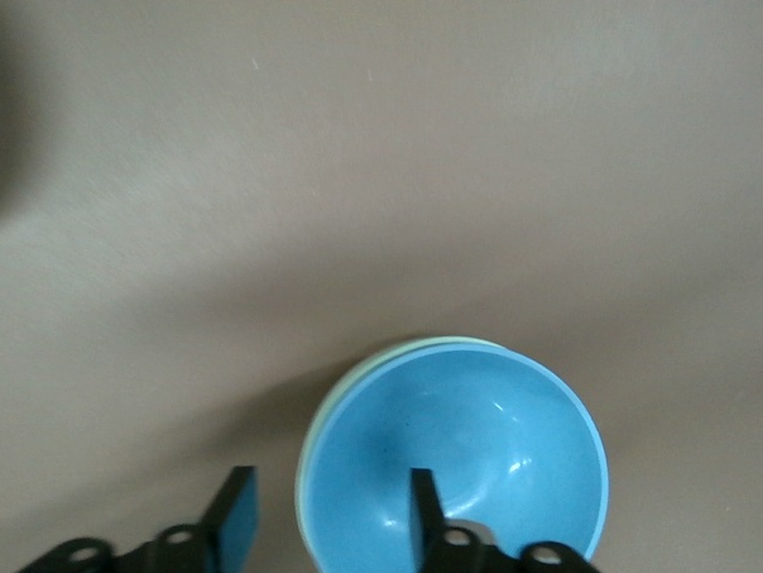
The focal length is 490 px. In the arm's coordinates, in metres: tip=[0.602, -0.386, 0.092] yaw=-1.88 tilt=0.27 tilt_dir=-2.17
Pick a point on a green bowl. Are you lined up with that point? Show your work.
Green bowl: at (390, 351)
Going straight down, the gripper lands at: (295, 400)
Gap right in the image ≈ 0.043 m
Gap up in the image ≈ 0.030 m
Image right, in the arm's axes = (cos(yaw), sin(yaw)) = (cos(-1.88), sin(-1.88)) = (-0.304, -0.953)
Image up, in the arm's axes = (-sin(yaw), cos(yaw)) = (0.953, -0.304)
Move = gap right × image right + gap up × image up = 0.043 × (-0.304, -0.953) + 0.030 × (0.953, -0.304) = (0.016, -0.050) m
Target = tip + move = (0.602, -0.386) + (0.016, -0.050) = (0.618, -0.436) m
Length of the move = √(0.016² + (-0.050)²) = 0.052 m
Lined up (within 0.02 m)? 0.052 ≥ 0.02, so no
